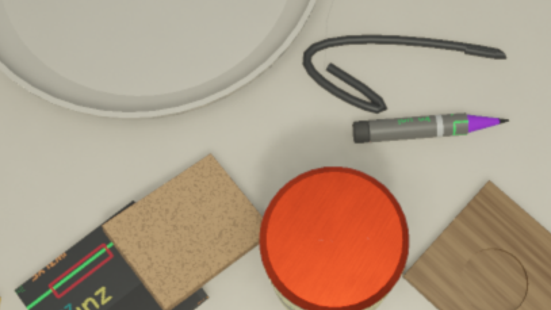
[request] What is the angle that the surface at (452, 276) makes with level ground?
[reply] 0°.
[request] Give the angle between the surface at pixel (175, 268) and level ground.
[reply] 12°.
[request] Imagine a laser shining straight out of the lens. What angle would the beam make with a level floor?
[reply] 74°.
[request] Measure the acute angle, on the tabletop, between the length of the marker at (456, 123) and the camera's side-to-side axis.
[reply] 4°.
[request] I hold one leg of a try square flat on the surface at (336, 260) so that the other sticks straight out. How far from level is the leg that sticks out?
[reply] 90°.
